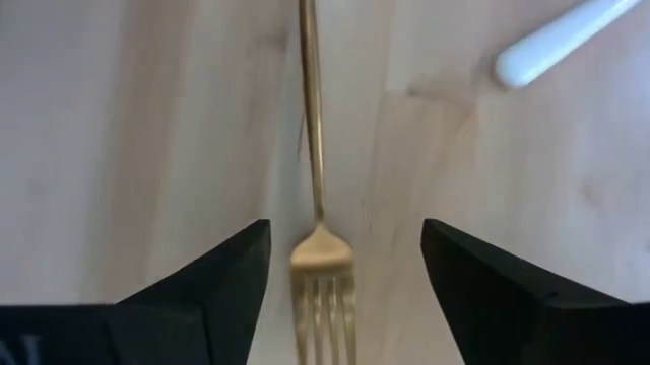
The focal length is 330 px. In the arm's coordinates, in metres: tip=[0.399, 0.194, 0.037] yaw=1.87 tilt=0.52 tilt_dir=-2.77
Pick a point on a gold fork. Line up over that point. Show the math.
Gold fork: at (321, 257)
Where the gripper would land: (350, 235)
Gap right in the image ≈ -0.012 m
Gap up in the image ≈ -0.008 m
Image right, in the arm's axes = (cos(yaw), sin(yaw)) = (cos(1.87), sin(1.87)) = (-0.295, 0.956)
Image up, in the arm's axes = (-sin(yaw), cos(yaw)) = (-0.956, -0.295)
Move = gap right · image right + gap up · image up = -0.012 · (-0.295, 0.956) + (-0.008) · (-0.956, -0.295) = (0.011, -0.009) m
New position = tip + move = (0.399, 0.194) + (0.011, -0.009) = (0.410, 0.185) m
Distance to move = √(0.011² + (-0.009)²) = 0.014 m
Already lined up (within 0.02 m)? 0.014 < 0.02, so yes
